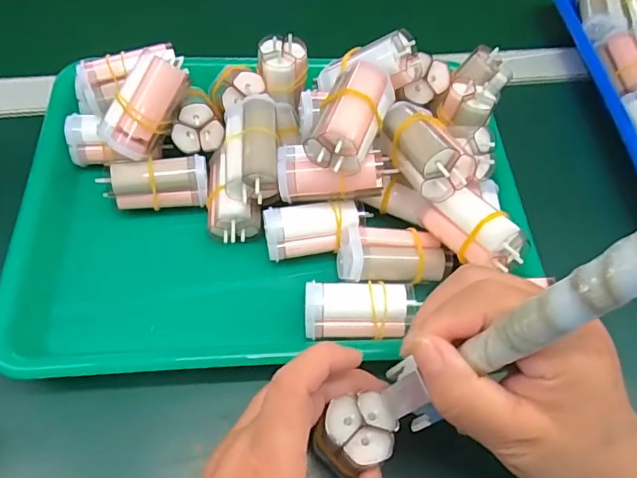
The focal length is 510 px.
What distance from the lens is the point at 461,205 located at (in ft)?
0.991

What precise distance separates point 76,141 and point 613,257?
0.338m

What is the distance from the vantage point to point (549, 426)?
20.0 centimetres

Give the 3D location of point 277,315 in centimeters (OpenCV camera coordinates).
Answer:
(-2.8, 5.2, 34.6)

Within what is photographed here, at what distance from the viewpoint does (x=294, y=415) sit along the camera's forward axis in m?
0.212

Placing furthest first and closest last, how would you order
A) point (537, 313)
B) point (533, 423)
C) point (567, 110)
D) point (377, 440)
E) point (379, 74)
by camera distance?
point (567, 110), point (379, 74), point (377, 440), point (533, 423), point (537, 313)

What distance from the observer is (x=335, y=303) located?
11.80 inches

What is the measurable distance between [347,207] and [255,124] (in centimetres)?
7.9

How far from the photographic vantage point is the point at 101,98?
341 mm

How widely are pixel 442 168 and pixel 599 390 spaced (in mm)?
136

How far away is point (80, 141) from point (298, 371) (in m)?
0.245

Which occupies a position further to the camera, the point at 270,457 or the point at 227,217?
the point at 227,217

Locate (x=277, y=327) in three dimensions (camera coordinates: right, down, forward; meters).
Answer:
(-0.028, 0.060, 0.344)

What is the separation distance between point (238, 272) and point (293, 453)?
16.6cm

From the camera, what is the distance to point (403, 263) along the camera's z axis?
31.5 centimetres

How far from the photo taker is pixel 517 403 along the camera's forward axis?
0.673 feet

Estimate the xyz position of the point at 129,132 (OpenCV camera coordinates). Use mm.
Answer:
(-120, -68, 324)

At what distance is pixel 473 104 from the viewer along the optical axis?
34.6 cm

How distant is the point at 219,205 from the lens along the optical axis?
33.3 cm

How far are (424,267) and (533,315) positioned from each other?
0.458ft

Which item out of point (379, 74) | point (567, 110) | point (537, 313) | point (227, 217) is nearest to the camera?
point (537, 313)

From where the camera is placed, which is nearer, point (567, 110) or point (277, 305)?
point (277, 305)

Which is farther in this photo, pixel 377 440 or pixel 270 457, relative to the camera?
pixel 377 440
